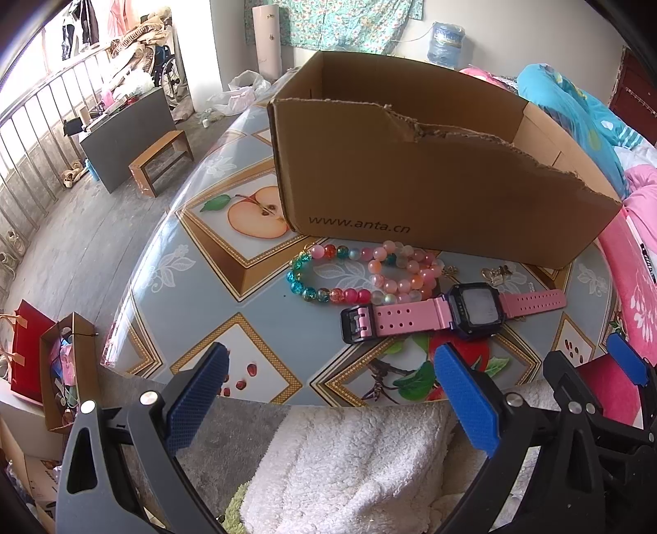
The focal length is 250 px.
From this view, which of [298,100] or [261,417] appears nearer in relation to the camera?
[298,100]

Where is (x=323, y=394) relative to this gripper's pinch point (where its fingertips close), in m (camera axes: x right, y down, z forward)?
(-0.003, 0.044, 0.026)

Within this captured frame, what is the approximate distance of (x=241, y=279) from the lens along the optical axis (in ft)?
0.643

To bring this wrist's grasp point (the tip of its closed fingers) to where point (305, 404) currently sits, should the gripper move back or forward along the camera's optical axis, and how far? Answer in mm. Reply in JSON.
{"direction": "forward", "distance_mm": 23}

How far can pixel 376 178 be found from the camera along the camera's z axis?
15.0cm

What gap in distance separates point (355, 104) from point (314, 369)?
0.163m

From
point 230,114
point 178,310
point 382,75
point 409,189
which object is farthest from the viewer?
point 230,114

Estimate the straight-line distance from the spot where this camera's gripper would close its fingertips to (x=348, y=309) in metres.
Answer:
0.053

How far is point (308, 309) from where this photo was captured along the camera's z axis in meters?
0.185

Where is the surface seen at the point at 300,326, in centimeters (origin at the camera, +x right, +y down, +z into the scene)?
(-2.0, 3.6, 17.9)

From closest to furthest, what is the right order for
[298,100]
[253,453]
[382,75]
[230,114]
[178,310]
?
[298,100] < [178,310] < [382,75] < [253,453] < [230,114]

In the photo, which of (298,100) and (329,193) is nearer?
(298,100)

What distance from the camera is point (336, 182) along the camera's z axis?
15.8 cm

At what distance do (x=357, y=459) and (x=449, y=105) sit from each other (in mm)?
391

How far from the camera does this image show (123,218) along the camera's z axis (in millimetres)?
813

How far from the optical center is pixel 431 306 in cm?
17.6

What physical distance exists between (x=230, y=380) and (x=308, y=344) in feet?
0.206

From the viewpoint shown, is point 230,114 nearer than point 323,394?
No

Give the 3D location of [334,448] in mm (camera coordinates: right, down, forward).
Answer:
(5, 131, 161)

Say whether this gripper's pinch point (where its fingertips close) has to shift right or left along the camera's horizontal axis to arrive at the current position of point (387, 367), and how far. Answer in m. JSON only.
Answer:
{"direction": "right", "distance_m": 0.041}

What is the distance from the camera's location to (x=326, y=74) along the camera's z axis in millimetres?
240

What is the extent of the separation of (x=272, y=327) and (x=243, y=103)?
5.054 ft

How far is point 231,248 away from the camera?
0.211 m

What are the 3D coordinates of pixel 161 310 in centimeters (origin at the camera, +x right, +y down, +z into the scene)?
(-14.3, 2.9, 18.1)

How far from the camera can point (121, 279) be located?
672mm

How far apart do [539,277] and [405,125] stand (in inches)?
8.57

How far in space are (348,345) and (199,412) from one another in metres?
0.115
